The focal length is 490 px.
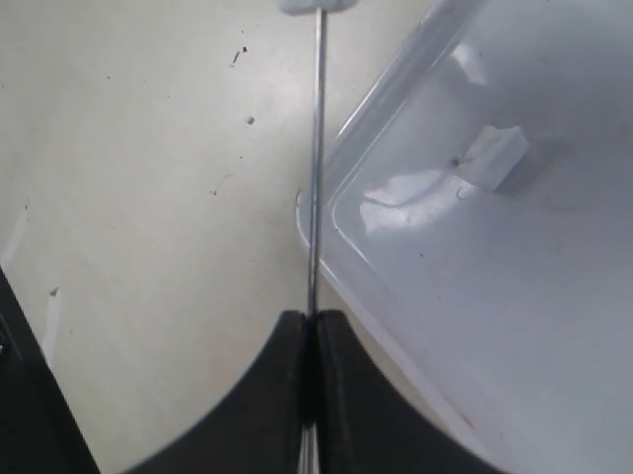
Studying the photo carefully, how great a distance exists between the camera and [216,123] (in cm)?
33.0

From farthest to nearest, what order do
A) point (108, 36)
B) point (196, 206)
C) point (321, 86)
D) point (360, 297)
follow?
point (108, 36)
point (196, 206)
point (321, 86)
point (360, 297)

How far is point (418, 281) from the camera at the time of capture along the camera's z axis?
0.228 metres

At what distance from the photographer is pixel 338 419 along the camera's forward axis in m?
0.072

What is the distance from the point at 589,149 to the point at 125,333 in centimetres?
31.6

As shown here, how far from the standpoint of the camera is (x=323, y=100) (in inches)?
10.93

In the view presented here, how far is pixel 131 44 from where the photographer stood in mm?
405

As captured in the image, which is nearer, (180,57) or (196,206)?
(196,206)

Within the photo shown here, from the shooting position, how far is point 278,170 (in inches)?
11.48

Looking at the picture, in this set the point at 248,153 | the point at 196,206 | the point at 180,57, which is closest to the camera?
the point at 248,153

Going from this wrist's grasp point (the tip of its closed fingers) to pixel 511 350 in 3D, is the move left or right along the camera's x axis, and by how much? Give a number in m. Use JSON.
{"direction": "right", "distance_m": 0.081}

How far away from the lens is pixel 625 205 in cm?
18.4

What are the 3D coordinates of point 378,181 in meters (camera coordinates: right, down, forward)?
(0.032, -0.018, 0.247)

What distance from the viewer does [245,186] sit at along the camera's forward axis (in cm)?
30.6

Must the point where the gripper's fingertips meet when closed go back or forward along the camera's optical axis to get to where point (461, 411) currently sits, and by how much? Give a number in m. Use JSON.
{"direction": "forward", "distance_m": 0.087}

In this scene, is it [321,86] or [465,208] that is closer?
[465,208]

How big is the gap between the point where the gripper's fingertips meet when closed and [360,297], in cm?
12.3

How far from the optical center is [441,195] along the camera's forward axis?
0.227 metres

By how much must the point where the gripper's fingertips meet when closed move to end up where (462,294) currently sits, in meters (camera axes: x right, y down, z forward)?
(0.065, 0.003, 0.095)

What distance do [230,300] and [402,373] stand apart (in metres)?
0.119

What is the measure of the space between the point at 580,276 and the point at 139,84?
0.339 m

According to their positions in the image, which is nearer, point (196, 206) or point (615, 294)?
point (615, 294)

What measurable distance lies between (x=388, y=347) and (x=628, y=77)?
0.148 m

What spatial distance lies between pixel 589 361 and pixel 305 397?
0.455 feet

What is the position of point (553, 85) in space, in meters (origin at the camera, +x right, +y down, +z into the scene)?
(0.099, -0.055, 0.205)

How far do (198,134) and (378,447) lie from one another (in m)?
0.302

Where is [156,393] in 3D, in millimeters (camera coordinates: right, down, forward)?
(-106, 118, 328)
